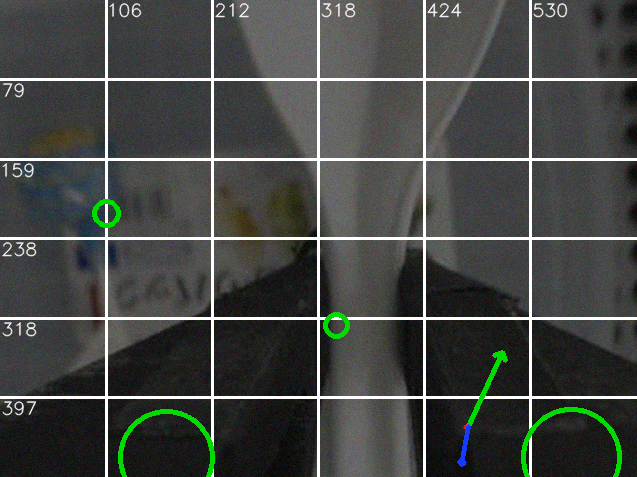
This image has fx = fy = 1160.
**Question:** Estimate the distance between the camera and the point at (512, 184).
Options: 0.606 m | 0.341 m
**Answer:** 0.341 m

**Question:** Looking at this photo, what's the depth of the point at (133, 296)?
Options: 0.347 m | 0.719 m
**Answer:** 0.347 m

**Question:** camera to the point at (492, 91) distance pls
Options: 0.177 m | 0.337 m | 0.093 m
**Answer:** 0.337 m

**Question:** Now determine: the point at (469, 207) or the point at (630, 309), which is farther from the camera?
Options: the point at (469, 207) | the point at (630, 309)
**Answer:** the point at (630, 309)

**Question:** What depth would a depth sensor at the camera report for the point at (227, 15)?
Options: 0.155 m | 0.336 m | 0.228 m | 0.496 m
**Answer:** 0.336 m

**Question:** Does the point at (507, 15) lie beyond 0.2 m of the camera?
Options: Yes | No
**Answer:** Yes

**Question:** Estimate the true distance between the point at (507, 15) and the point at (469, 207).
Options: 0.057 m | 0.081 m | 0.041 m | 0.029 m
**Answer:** 0.057 m

